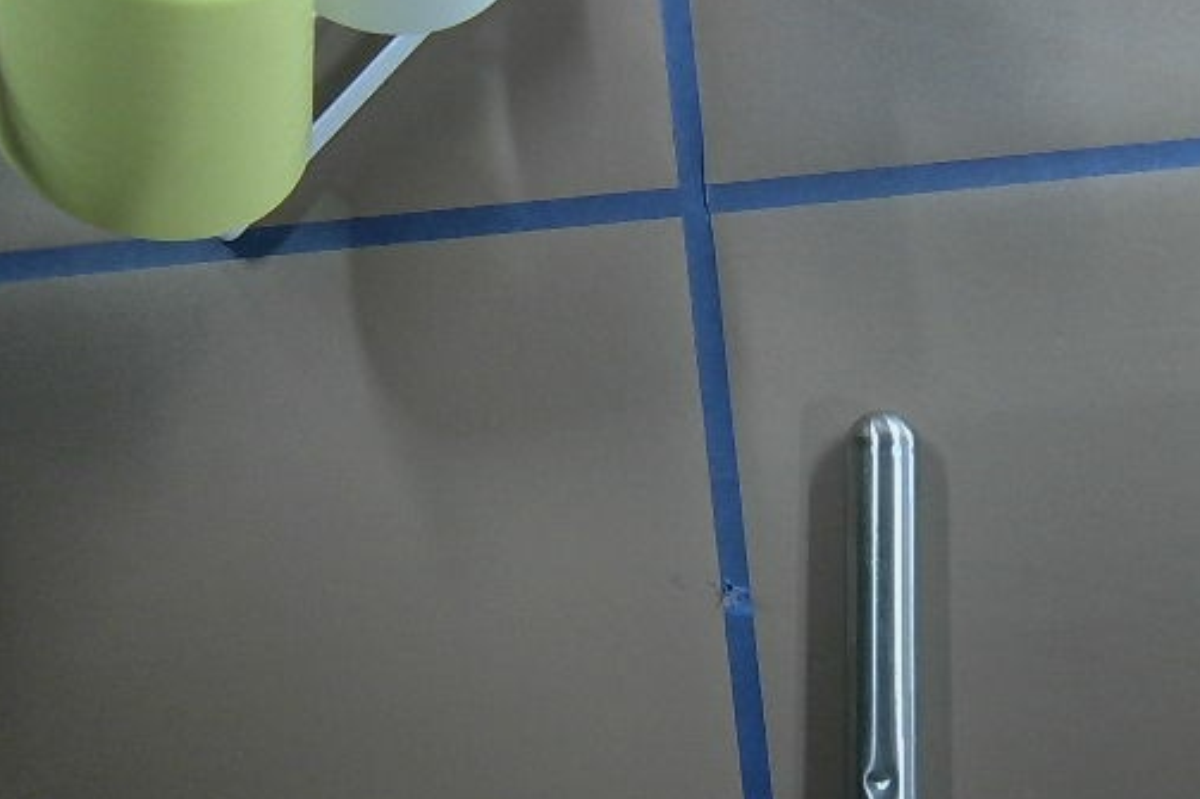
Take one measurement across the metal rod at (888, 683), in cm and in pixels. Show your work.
Actual span ≈ 2.1 cm
Opposite edges: (850, 683), (914, 683)
Span in the image = 914 − 850 = 64 px
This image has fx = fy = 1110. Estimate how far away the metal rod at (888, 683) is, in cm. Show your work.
Distance from the camera = focal length × actual span ÷ span in the image = 1110 × 2.1 ÷ 64 = 36.4 cm
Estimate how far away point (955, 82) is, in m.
0.375
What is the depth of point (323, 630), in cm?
36.7
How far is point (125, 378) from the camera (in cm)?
36.4
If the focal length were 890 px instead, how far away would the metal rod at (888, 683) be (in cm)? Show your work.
Distance from the camera = focal length × actual span ÷ span in the image = 890 × 2.1 ÷ 64 = 29.2 cm
